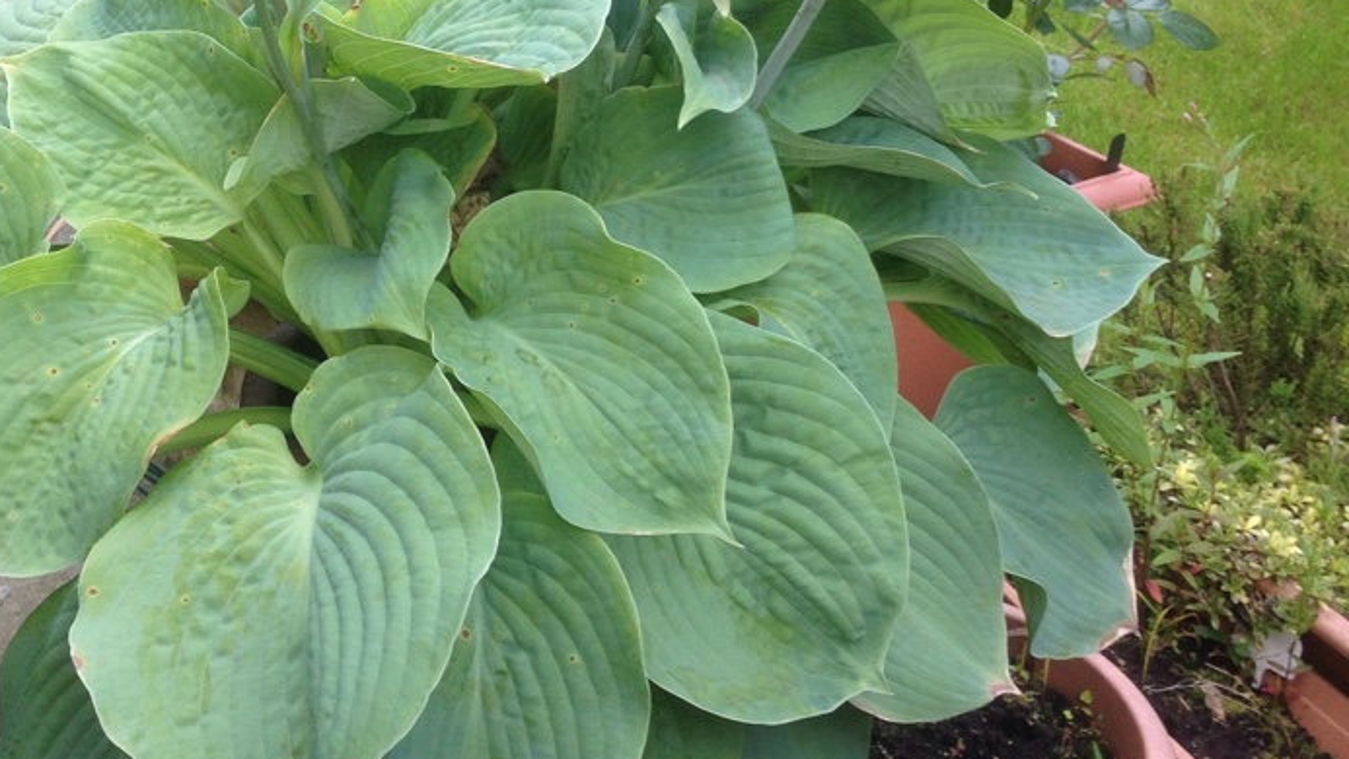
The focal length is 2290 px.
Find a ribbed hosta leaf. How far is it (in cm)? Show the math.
Location: (785, 549)
Endpoints: (746, 721), (816, 355)
Apparent span = √((816 − 746)² + (721 − 355)²) = 373 px
Real span ≈ 26.4 cm
Distance = focal length × real span / apparent span = 2290 × 26.4 / 373 = 162.1 cm
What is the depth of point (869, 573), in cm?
160.1
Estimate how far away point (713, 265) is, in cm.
172.7
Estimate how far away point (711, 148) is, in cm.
175.9
